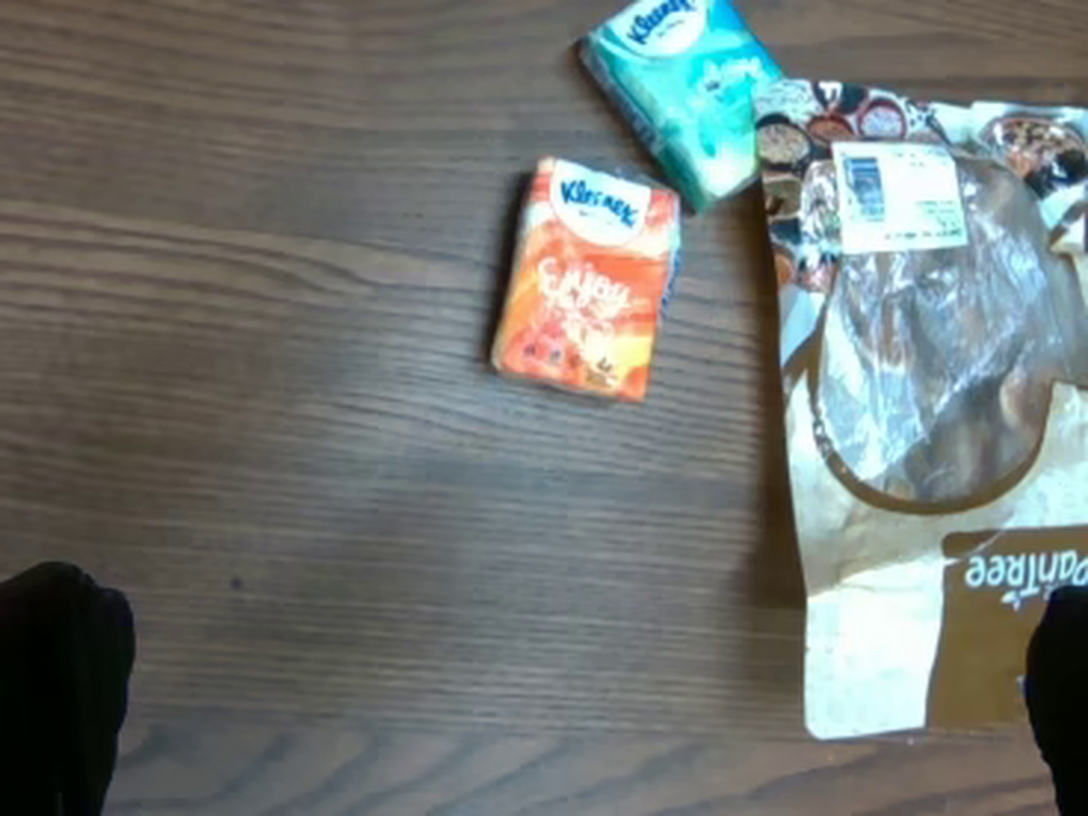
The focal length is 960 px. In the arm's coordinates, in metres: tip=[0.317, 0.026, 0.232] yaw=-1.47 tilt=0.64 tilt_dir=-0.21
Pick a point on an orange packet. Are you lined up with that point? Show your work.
Orange packet: at (598, 249)
Spot straight below the gripper: (411, 489)
Offset right in the picture ≈ 0.056 m
Offset up in the picture ≈ 0.080 m
Picture right, in the arm's axes = (cos(yaw), sin(yaw)) = (cos(-1.47), sin(-1.47)) = (0.101, -0.995)
Picture up, in the arm's axes = (-sin(yaw), cos(yaw)) = (0.995, 0.101)
Move = offset right * picture right + offset up * picture up = 0.056 * (0.101, -0.995) + 0.080 * (0.995, 0.101) = (0.085, -0.048) m
Target = tip + move = (0.317, 0.026) + (0.085, -0.048) = (0.402, -0.022) m
Length of the move = sqrt(0.085^2 + (-0.048)^2) = 0.098 m
Lined up (within 0.02 m)? 0.098 >= 0.02, so no
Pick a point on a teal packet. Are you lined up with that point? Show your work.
Teal packet: at (681, 66)
Spot straight below the gripper: (411, 489)
Offset right in the picture ≈ 0.086 m
Offset up in the picture ≈ 0.147 m
Picture right, in the arm's axes = (cos(yaw), sin(yaw)) = (cos(-1.47), sin(-1.47)) = (0.101, -0.995)
Picture up, in the arm's axes = (-sin(yaw), cos(yaw)) = (0.995, 0.101)
Move = offset right * picture right + offset up * picture up = 0.086 * (0.101, -0.995) + 0.147 * (0.995, 0.101) = (0.155, -0.071) m
Target = tip + move = (0.317, 0.026) + (0.155, -0.071) = (0.472, -0.045) m
Length of the move = sqrt(0.155^2 + (-0.071)^2) = 0.170 m
Lined up (within 0.02 m)? 0.170 >= 0.02, so no
